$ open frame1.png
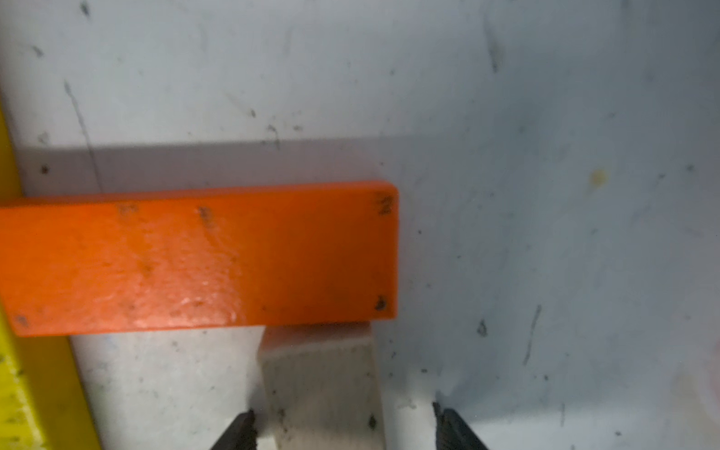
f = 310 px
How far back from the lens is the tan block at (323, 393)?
Close to 7.4 cm.
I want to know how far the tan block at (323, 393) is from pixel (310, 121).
That's roughly 6.2 cm.
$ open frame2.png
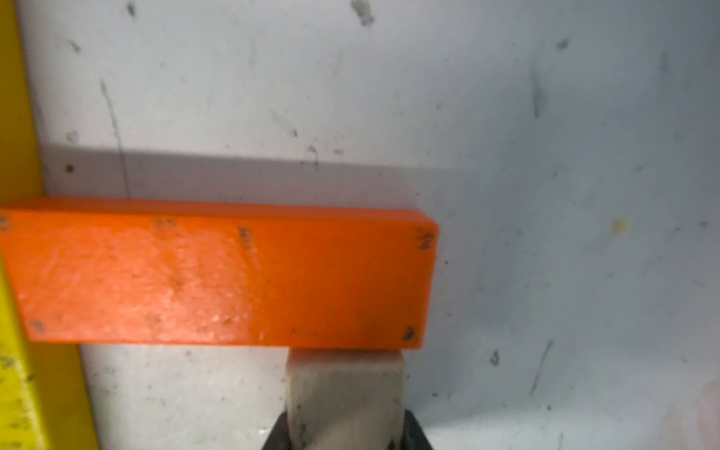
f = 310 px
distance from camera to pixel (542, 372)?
9.2 cm, roughly.
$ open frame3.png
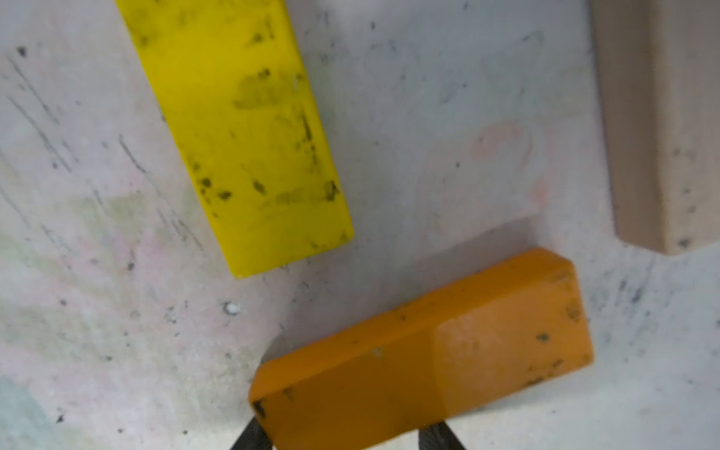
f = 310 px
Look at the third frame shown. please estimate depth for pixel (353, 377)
About 7.3 cm.
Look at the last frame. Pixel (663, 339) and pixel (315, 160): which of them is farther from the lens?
Pixel (663, 339) is deeper.
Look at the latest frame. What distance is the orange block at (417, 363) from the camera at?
Looks like 7.3 cm.
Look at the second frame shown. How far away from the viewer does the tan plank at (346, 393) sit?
7.0 cm.
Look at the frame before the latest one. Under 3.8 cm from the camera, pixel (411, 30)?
No.
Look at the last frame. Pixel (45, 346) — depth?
It's 8.2 cm away.
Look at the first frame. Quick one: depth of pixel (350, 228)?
The depth is 6.5 cm.
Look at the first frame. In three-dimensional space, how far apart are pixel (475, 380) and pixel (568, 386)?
Approximately 2.8 cm.
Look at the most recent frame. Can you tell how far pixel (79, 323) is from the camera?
I'd say 8.1 cm.
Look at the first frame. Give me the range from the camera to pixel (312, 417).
Around 7.6 cm.
